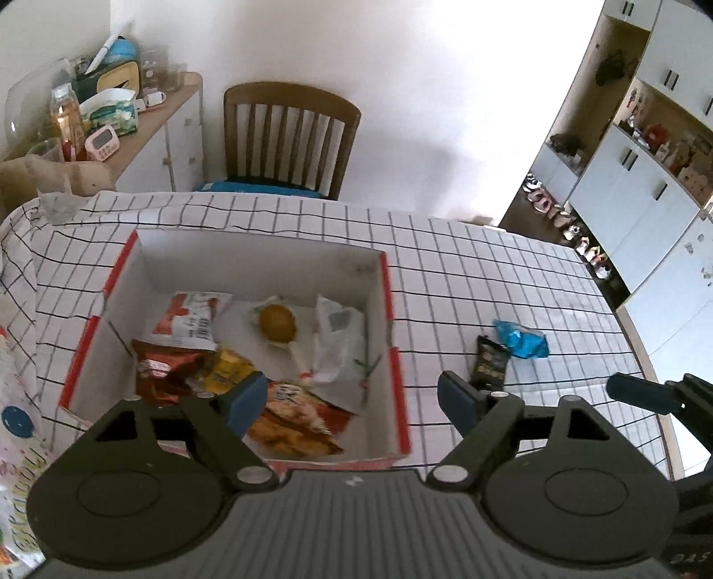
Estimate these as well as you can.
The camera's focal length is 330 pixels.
Could you estimate how far the blue packet at (522, 341) is from the camera? Use centimetres.
40.4cm or so.
Could you estimate how far the black packet at (490, 362) is from the camera? Use centimetres.
38.0cm or so.
Could you estimate how far pixel (546, 79) is from the camera? Use centimetres.
85.0cm or so.
Could you estimate how far the grid-patterned counter at (490, 276) is from the camera? Use centimetres.
51.8cm or so.
Could you estimate how far pixel (304, 406) is from the camera? Use centimetres.
26.2cm or so.
Could you estimate how far pixel (350, 179) is from the camera? Use centimetres.
119.4cm or so.
